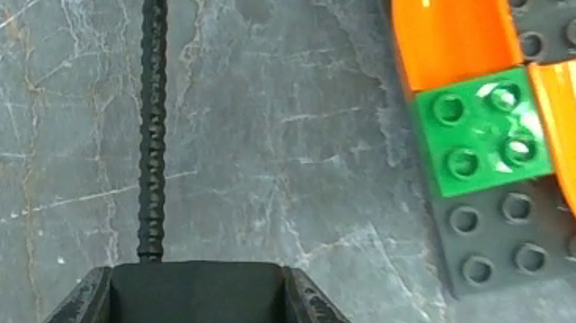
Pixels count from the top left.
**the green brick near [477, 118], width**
Something like 3 centimeters.

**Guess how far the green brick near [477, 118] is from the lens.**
The depth is 19 centimeters.

